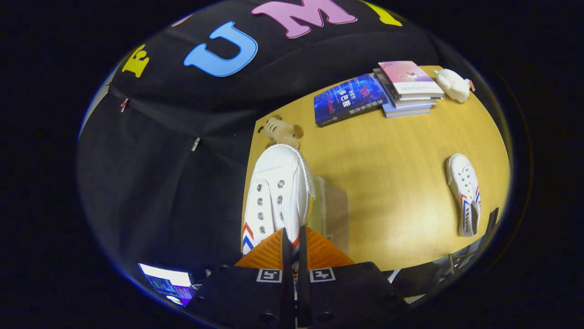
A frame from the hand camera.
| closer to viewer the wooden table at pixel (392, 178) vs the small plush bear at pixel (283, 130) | wooden table |
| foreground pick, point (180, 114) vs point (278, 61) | point (278, 61) |
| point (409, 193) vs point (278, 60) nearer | point (409, 193) |
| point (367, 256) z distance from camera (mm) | 289 |
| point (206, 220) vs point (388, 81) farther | point (206, 220) |
